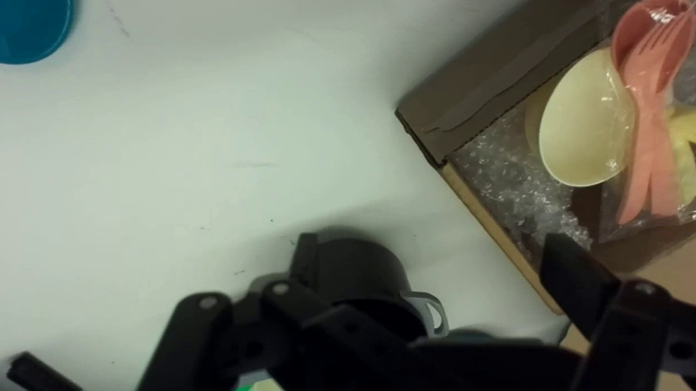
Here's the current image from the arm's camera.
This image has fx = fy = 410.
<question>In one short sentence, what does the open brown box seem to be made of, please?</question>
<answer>The box seems to be made of cardboard.</answer>
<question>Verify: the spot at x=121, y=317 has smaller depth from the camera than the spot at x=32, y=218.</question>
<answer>No</answer>
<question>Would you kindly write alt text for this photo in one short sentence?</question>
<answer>A robot gripper hovers over a white surface with a dark pot and an open box of colourful utensils.</answer>
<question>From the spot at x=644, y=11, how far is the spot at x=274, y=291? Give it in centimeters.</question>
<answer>22.4</answer>
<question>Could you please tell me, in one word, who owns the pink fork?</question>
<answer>Unknown</answer>
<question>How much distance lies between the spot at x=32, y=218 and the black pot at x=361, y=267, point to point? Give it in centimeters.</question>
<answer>27.3</answer>
